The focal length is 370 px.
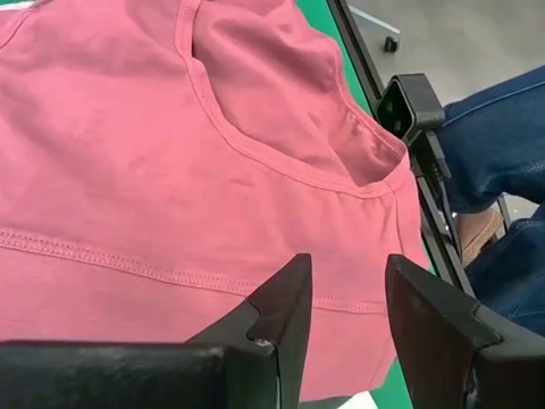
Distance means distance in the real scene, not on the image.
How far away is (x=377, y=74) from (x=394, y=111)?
0.244ft

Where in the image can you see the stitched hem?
(142, 267)

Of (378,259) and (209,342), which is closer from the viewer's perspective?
(209,342)

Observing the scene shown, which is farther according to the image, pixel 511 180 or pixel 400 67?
pixel 400 67

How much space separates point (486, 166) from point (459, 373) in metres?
0.569

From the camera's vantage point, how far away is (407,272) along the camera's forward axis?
0.290ft

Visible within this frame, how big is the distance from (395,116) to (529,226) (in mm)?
326

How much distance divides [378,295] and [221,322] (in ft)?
0.452

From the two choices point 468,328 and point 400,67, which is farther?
point 400,67

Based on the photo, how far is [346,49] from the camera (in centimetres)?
34.6

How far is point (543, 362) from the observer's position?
0.131ft

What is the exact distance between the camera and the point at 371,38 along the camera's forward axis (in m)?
1.451

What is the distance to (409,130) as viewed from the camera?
0.263 meters

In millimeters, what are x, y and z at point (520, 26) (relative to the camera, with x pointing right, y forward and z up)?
(1108, 1543, 796)

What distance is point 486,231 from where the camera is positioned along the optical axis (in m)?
0.817

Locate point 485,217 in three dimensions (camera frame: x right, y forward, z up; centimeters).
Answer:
(50.3, 82.5, -3.1)

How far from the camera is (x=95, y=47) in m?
0.205

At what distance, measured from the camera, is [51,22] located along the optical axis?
0.210 m
